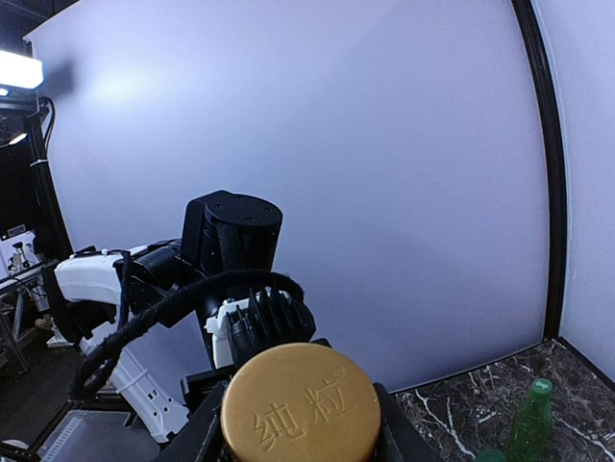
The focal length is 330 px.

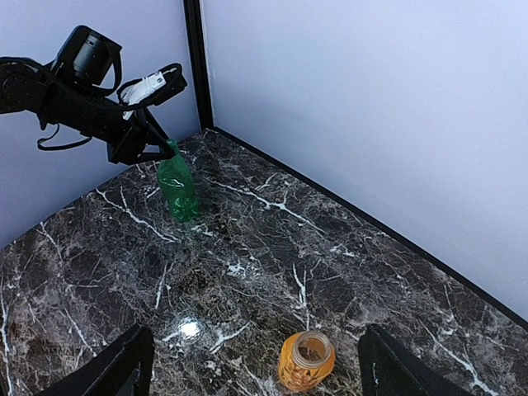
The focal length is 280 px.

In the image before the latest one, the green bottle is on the right.
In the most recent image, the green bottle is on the left.
